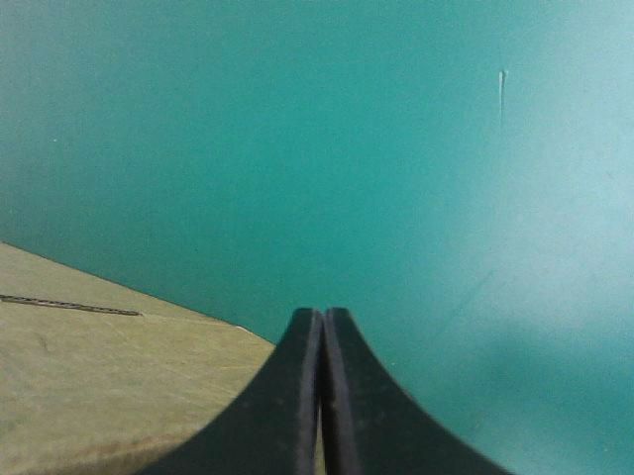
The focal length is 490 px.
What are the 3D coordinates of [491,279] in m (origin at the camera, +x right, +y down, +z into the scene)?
(0.071, 0.026, 0.199)

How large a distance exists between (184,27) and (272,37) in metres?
0.085

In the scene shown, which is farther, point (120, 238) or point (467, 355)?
point (120, 238)

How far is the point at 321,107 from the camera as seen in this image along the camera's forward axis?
0.875ft

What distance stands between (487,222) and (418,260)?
0.034 m

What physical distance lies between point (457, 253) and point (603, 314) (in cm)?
5.7

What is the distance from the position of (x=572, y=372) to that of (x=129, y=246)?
0.267 m

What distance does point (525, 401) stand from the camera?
184mm

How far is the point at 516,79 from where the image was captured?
0.693 ft

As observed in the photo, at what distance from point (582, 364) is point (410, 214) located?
8.9cm

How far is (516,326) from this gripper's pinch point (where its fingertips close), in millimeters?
103

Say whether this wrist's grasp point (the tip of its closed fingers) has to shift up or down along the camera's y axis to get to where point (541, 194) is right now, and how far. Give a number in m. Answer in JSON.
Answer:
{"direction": "up", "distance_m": 0.040}

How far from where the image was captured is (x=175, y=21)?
352 millimetres

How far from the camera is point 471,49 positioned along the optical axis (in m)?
0.225

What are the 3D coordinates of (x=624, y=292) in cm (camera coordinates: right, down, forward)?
(10.9, 2.8, 17.4)

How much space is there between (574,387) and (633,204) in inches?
2.74

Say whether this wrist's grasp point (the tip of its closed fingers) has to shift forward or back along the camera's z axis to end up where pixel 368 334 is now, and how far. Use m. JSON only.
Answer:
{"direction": "forward", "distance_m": 0.102}

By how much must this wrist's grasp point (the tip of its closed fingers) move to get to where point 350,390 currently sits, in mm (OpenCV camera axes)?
(4, -3, -40)

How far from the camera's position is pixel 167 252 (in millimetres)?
308

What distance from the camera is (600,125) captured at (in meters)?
0.190

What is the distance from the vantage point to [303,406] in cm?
7.7

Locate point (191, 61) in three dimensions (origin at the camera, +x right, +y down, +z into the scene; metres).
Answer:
(-0.085, -0.104, 0.334)

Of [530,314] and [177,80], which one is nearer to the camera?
[530,314]

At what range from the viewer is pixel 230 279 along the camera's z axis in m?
0.277

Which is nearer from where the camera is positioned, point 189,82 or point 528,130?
point 528,130
